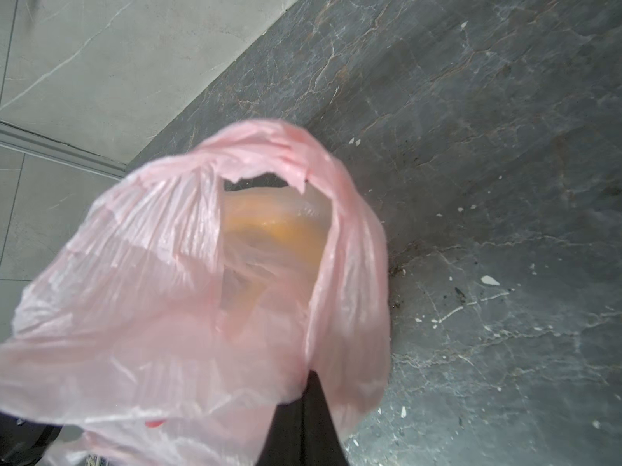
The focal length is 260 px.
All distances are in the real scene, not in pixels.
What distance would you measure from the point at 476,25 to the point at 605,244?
162 millimetres

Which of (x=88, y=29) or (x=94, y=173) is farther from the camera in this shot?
(x=94, y=173)

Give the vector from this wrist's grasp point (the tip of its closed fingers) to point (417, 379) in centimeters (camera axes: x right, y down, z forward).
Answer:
(7.7, 4.5, 8.9)

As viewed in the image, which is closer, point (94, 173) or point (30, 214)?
point (30, 214)

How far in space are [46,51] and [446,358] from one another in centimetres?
65.4

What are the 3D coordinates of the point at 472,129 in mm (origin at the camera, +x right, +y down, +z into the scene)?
(113, -68, 186)

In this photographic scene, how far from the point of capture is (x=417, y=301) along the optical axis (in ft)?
0.63

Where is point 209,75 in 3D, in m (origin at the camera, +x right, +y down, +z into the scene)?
(-0.175, -0.253, 0.443)

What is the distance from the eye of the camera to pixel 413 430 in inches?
7.06

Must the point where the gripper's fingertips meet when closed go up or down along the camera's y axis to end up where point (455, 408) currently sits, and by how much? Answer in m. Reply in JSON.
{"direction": "down", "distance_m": 0.054}

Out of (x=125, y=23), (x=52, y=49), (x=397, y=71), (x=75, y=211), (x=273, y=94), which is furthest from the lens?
(x=75, y=211)

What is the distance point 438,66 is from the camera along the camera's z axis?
0.21 meters

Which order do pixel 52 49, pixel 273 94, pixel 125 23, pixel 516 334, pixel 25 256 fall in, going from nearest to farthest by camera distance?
pixel 516 334, pixel 273 94, pixel 125 23, pixel 52 49, pixel 25 256

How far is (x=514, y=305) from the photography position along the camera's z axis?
158mm

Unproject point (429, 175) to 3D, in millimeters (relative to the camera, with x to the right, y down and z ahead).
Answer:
(89, -41, 199)

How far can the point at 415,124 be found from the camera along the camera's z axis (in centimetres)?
21.2

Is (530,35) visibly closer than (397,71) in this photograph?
Yes

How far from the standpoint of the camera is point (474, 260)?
174 millimetres

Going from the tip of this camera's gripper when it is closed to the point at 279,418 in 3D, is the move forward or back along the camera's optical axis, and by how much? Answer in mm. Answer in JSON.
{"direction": "back", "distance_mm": 22}

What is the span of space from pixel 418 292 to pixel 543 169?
10.3 cm

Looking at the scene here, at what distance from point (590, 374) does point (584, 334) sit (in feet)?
0.06

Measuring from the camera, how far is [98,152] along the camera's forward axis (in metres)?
0.65

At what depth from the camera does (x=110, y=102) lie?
500 mm

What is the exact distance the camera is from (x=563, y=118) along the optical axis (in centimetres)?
15.9

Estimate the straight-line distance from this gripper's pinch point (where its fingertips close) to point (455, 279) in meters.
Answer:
0.13

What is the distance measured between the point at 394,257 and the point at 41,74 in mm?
638
